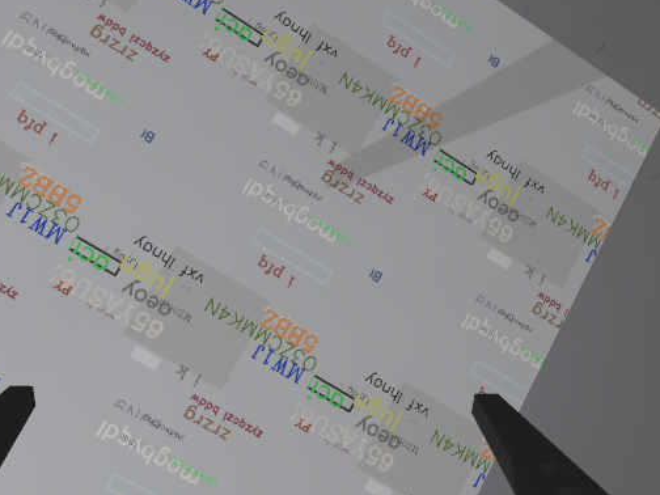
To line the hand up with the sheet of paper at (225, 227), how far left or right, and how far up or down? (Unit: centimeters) 0.9 centimetres to the left; 1.5 centimetres up
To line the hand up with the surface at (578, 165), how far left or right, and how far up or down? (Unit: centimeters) 11.1 centimetres to the right; 2.8 centimetres up
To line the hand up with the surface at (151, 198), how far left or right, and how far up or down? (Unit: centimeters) 3.2 centimetres to the left; 2.4 centimetres up
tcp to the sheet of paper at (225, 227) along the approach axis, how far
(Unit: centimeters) roughly 6.5 centimetres
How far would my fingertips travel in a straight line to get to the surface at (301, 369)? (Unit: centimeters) roughly 6.0 centimetres
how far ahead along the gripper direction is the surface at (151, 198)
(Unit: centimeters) roughly 6.5 centimetres
